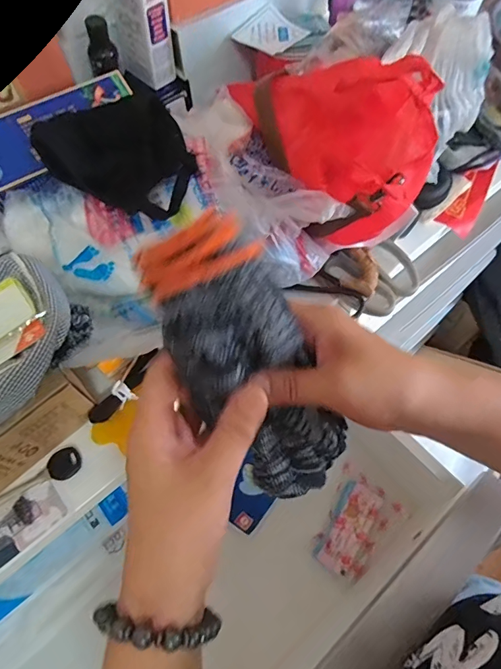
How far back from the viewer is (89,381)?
1.358 feet

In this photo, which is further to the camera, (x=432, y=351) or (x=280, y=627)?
(x=432, y=351)

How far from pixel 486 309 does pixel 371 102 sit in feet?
2.97

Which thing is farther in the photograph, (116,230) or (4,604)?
(4,604)

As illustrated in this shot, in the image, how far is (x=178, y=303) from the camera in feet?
0.66

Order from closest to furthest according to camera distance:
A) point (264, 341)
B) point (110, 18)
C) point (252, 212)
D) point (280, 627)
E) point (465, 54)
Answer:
1. point (264, 341)
2. point (252, 212)
3. point (465, 54)
4. point (110, 18)
5. point (280, 627)

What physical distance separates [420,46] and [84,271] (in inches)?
13.94

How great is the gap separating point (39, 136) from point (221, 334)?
0.800 ft

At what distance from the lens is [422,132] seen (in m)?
0.32

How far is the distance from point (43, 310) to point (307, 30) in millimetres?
414

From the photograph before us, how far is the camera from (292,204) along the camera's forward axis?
362 millimetres

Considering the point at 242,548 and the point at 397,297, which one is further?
the point at 242,548

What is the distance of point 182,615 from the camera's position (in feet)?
0.67

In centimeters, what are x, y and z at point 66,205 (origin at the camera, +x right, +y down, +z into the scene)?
(-15.6, -10.9, 36.1)

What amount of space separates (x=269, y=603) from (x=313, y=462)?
345 mm

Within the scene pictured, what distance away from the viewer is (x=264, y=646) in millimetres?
484

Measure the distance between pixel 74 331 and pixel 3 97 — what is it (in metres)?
0.23

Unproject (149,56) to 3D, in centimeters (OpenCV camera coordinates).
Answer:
(-10.5, -28.8, 44.1)

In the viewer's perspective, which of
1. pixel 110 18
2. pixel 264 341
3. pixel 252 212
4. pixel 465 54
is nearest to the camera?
pixel 264 341

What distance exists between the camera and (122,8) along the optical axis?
41.3 cm

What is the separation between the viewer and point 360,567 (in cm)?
47.5

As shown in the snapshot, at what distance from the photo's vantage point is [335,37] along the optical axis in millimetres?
451

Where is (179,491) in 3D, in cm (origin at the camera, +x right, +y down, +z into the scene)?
(-3.6, 7.9, 21.3)
